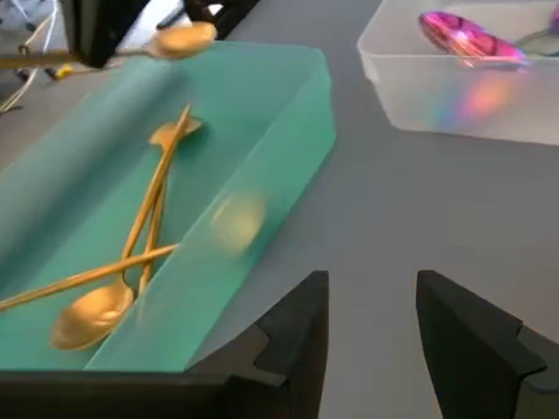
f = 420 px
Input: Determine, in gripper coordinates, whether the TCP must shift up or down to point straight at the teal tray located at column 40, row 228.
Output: Down.
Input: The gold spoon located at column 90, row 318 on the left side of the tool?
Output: Yes.
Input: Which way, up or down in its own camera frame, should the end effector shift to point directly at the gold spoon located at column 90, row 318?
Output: Down.
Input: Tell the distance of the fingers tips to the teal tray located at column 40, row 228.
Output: 31.0 centimeters.
